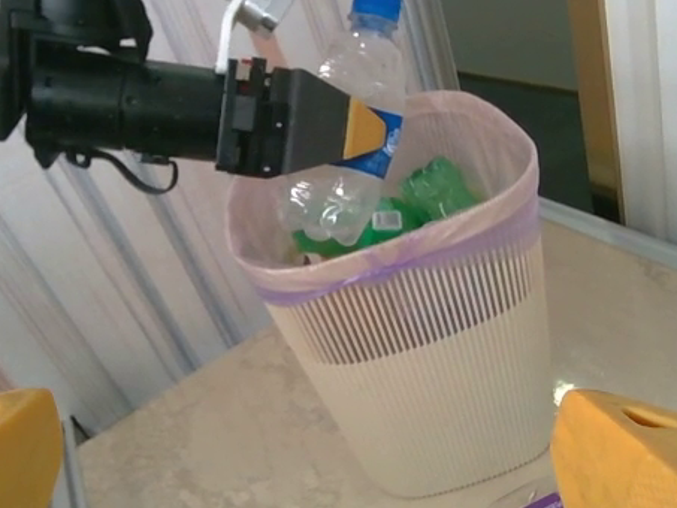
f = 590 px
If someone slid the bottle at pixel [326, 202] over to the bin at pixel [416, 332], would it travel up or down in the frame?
Down

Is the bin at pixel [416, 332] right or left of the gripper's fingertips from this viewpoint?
Right

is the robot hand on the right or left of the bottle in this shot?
Left

